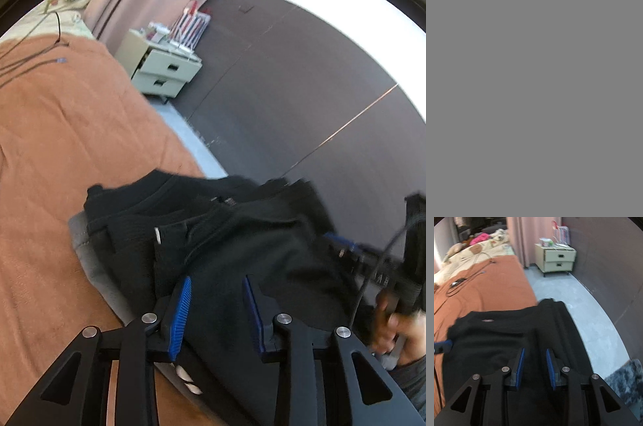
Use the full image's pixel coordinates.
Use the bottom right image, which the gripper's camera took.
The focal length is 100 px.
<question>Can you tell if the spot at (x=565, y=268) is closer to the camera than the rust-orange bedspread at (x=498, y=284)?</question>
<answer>No</answer>
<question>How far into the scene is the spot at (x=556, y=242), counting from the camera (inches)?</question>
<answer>It's about 47.4 inches away.</answer>
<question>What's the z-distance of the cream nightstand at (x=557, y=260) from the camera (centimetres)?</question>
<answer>112.9 centimetres from the camera.</answer>
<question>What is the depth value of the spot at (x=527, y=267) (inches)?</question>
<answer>Depth: 56.4 inches.</answer>
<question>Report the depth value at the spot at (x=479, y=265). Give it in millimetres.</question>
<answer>I'd estimate 631 millimetres.</answer>
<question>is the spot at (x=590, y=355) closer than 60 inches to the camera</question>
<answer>Yes</answer>
